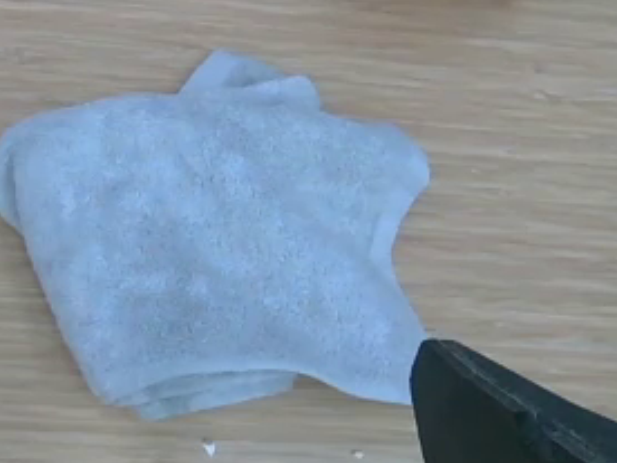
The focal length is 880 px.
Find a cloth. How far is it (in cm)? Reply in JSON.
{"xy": [209, 227], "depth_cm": 35.9}
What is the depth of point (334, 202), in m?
0.386
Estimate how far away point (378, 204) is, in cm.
39.6
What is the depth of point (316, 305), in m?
0.362
